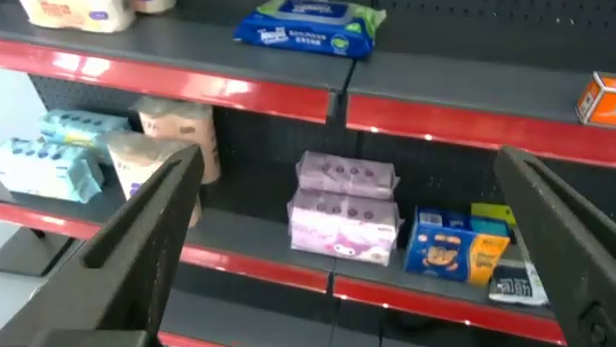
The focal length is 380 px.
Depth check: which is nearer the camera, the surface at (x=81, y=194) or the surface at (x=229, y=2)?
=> the surface at (x=229, y=2)
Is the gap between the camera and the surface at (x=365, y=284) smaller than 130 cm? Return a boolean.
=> true
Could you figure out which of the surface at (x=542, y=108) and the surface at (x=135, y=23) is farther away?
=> the surface at (x=135, y=23)
